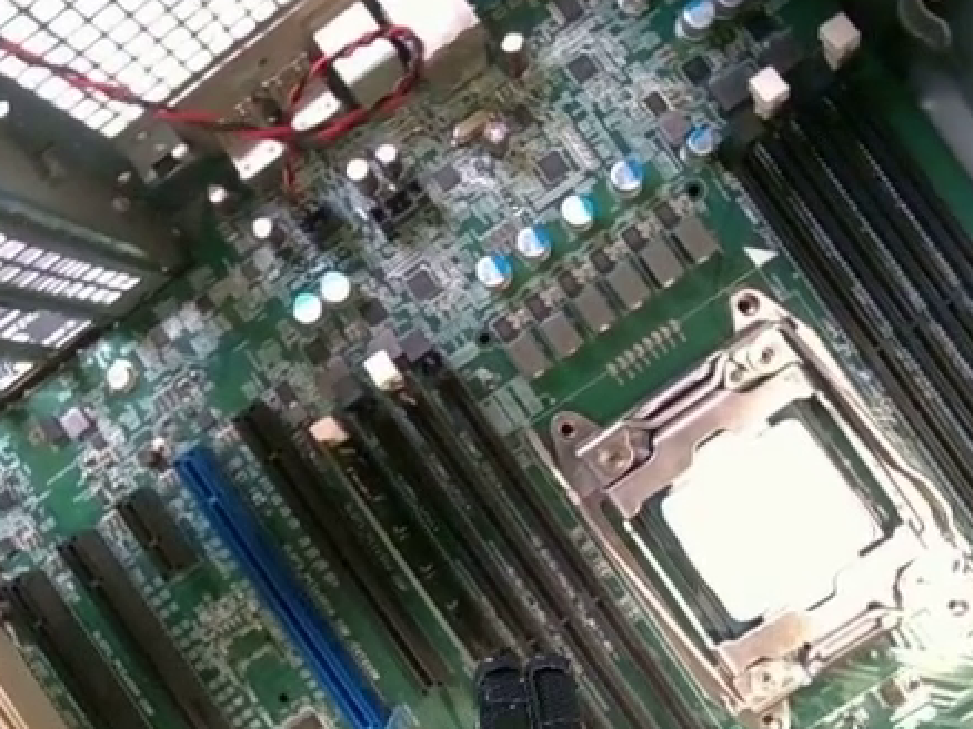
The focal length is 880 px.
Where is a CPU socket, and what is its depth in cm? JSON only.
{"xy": [778, 534], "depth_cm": 22.1}
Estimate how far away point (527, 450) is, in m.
0.23
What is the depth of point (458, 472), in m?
0.23
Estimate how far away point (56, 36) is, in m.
0.16
